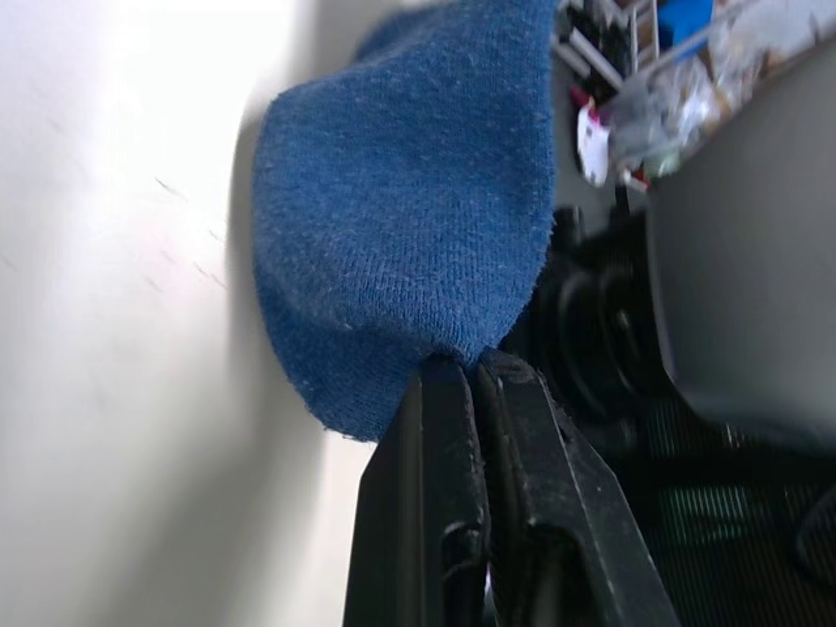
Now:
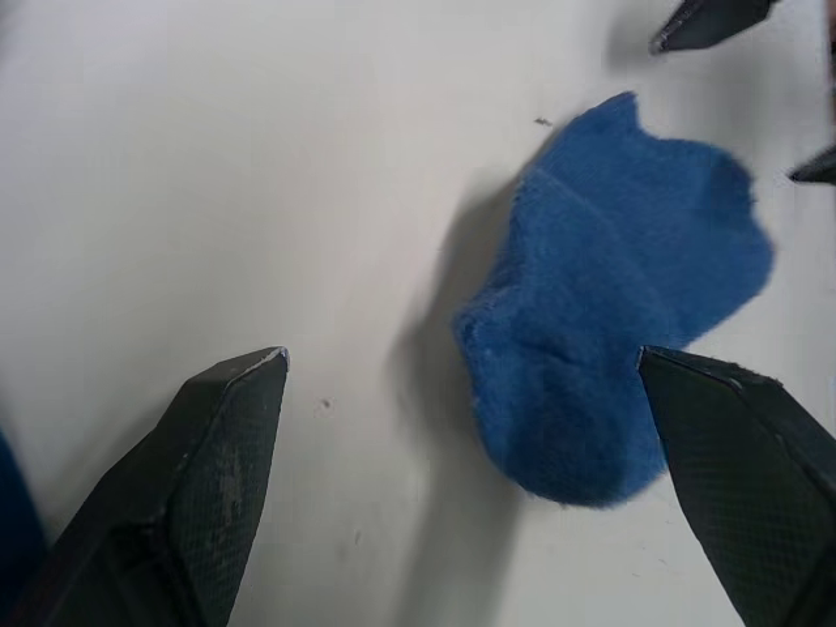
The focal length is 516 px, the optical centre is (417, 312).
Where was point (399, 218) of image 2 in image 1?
out of view
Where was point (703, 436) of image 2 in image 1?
on the gripper
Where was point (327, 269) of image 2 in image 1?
out of view
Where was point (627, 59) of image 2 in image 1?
out of view
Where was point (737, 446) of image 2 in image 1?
on the gripper
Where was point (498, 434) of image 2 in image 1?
moved
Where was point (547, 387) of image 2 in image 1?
moved
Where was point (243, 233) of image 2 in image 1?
out of view
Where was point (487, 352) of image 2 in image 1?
moved
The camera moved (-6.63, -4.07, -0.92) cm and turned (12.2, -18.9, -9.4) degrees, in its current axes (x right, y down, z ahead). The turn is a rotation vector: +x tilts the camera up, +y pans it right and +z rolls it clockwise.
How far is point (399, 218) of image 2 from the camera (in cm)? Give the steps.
Match in image 1: out of view, so can't triangulate
Depth by eye ≈ 13.6 cm
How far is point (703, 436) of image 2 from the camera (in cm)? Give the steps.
Match in image 1: it moves with the camera, so can't triangulate
Depth by eye ≈ 8.0 cm
